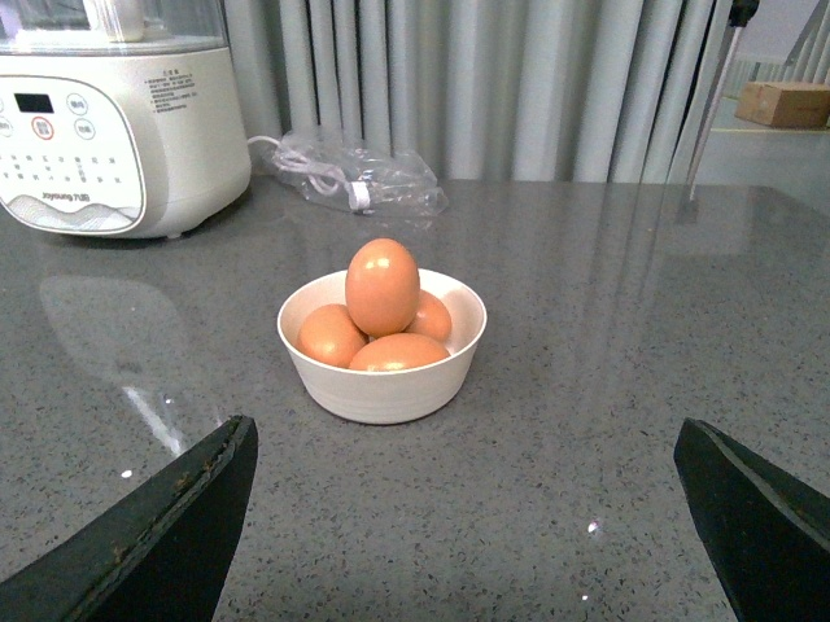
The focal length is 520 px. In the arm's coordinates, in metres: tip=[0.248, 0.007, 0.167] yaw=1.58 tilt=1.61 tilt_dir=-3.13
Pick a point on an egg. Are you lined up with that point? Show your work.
Egg: pixel (383, 287)
Going straight down, the gripper lands: below the picture
Offset right in the picture ≈ -0.027 m
Offset up in the picture ≈ 0.174 m
Picture right, in the arm's axes = (cos(yaw), sin(yaw)) = (cos(1.58), sin(1.58)) = (-0.009, 1.000)
Picture up, in the arm's axes = (-sin(yaw), cos(yaw)) = (-1.000, -0.009)
Move = offset right · picture right + offset up · picture up = -0.027 · (-0.009, 1.000) + 0.174 · (-1.000, -0.009) = (-0.174, -0.029) m
New position = tip + move = (0.248, 0.007) + (-0.174, -0.029) = (0.074, -0.022) m
Distance to move = √((-0.174)² + (-0.029)²) = 0.176 m
Lined up (within 0.02 m)? 0.176 ≥ 0.02, so no
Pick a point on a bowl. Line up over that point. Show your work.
Bowl: pixel (383, 390)
Going straight down, the gripper lands: below the picture
Offset right in the picture ≈ -0.028 m
Offset up in the picture ≈ 0.131 m
Picture right, in the arm's axes = (cos(yaw), sin(yaw)) = (cos(1.58), sin(1.58)) = (-0.009, 1.000)
Picture up, in the arm's axes = (-sin(yaw), cos(yaw)) = (-1.000, -0.009)
Move = offset right · picture right + offset up · picture up = -0.028 · (-0.009, 1.000) + 0.131 · (-1.000, -0.009) = (-0.131, -0.029) m
New position = tip + move = (0.248, 0.007) + (-0.131, -0.029) = (0.117, -0.022) m
Distance to move = √((-0.131)² + (-0.029)²) = 0.134 m
Lined up already (within 0.02 m)? 0.134 ≥ 0.02, so no
